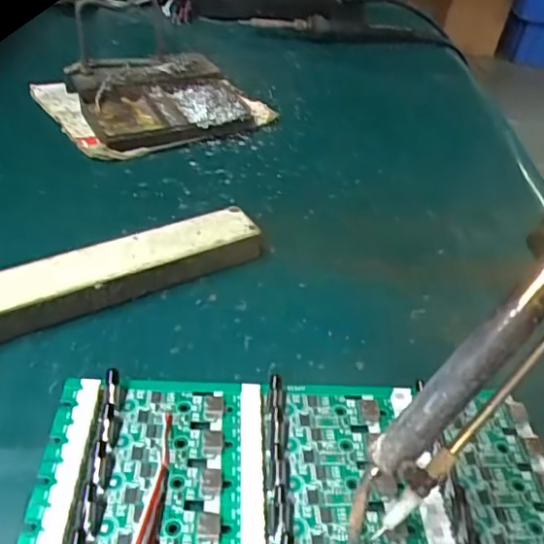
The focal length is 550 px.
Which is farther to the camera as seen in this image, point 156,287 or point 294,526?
point 156,287

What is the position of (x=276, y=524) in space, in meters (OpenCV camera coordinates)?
(0.001, 0.086, 0.189)

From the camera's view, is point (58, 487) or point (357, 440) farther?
point (357, 440)

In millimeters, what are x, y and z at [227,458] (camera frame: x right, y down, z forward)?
(-16, 69, 207)

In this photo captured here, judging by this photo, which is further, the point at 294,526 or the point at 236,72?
the point at 236,72

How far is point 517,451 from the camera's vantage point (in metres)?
0.22

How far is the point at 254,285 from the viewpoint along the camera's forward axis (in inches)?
11.26

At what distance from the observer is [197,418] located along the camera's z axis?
219 millimetres

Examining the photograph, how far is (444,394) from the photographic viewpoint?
16.6 centimetres

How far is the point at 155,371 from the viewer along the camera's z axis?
0.24 metres

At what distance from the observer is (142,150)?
36.8 cm

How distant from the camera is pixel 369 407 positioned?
8.98 inches

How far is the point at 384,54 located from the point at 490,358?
47.6cm

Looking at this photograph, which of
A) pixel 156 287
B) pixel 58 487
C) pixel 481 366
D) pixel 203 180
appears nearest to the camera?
pixel 481 366

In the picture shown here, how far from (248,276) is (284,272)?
2.0 cm

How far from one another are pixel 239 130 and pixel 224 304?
0.570 ft

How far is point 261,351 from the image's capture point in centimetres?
25.4

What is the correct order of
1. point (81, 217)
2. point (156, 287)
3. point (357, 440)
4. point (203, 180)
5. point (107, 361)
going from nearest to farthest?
point (357, 440), point (107, 361), point (156, 287), point (81, 217), point (203, 180)

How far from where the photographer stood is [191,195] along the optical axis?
1.136 ft

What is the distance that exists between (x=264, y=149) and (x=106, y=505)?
272mm

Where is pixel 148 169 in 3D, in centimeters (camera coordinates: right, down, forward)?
(-8.0, -6.6, 35.8)

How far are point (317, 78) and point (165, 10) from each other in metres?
0.19

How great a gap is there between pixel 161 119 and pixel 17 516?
0.933ft
